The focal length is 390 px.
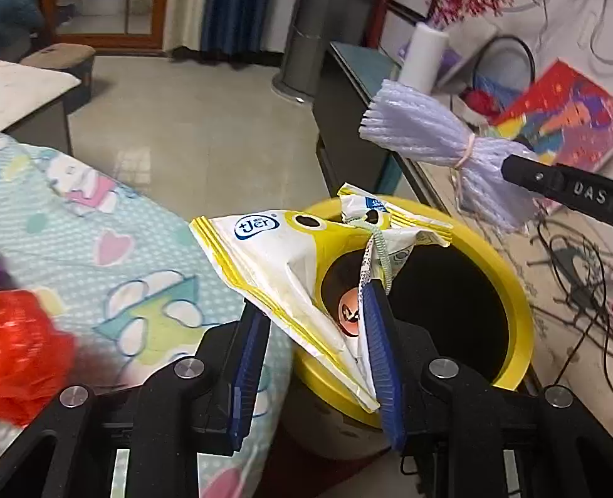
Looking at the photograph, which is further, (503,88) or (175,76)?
(175,76)

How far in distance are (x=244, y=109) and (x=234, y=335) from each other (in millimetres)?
1708

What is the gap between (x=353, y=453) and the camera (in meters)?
0.428

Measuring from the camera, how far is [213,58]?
1.995m

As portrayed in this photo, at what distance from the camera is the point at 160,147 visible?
1317mm

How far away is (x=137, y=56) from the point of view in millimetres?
1879

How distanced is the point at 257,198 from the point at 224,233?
1.129 meters

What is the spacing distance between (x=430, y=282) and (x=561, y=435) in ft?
1.387

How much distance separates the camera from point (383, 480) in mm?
677

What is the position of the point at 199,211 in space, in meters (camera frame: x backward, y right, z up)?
(-1.134, -0.325, 0.110)

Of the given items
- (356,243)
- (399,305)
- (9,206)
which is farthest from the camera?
(399,305)

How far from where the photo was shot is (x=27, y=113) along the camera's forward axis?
603 millimetres

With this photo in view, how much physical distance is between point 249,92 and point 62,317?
5.874ft

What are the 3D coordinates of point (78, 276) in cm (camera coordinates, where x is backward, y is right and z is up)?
(-21.7, -14.6, -2.1)

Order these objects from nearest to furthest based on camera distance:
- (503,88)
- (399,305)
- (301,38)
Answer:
(399,305) < (503,88) < (301,38)

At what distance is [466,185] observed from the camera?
271mm

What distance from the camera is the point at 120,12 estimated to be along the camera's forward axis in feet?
6.056

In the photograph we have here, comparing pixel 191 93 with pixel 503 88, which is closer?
pixel 503 88

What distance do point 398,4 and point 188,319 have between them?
1846 millimetres

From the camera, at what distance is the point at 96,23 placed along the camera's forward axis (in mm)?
1866

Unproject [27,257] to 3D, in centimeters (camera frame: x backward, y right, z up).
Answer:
(-21.7, -19.3, -1.2)

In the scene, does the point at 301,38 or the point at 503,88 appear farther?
the point at 301,38

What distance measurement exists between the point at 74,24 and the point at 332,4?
1.687 m
